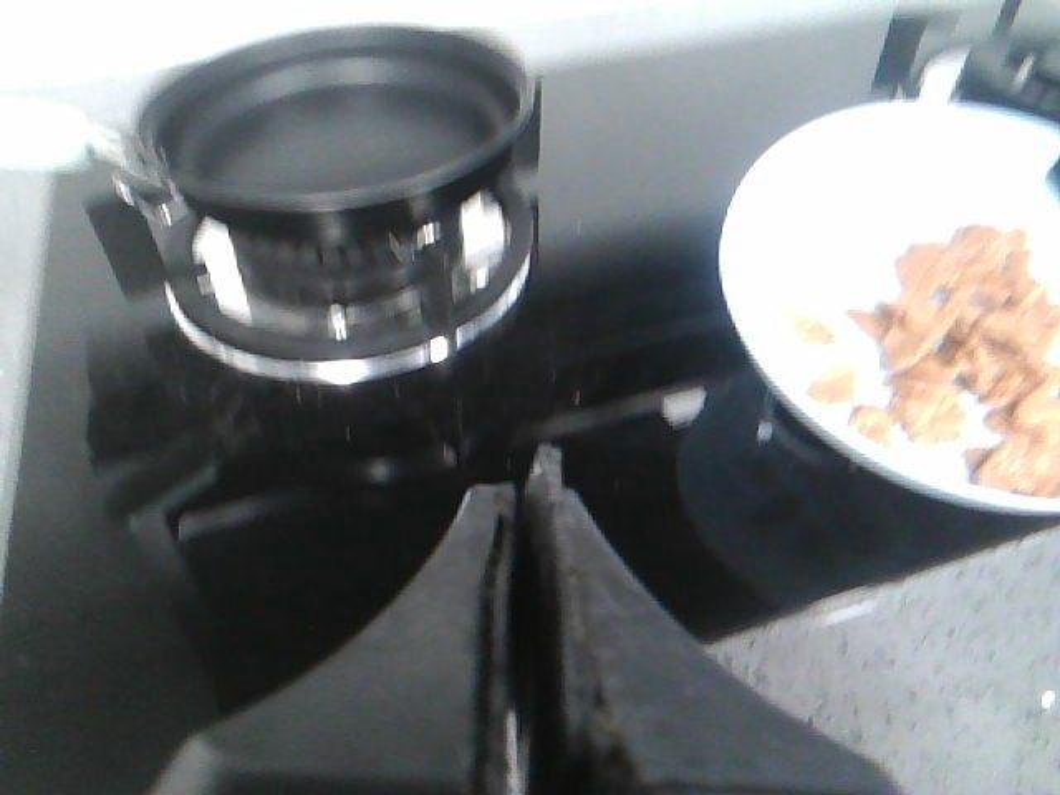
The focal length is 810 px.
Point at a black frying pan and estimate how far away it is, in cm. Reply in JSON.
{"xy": [325, 136], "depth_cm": 37.9}
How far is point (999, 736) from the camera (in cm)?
24.6
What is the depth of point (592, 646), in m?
0.072
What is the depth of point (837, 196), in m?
0.340
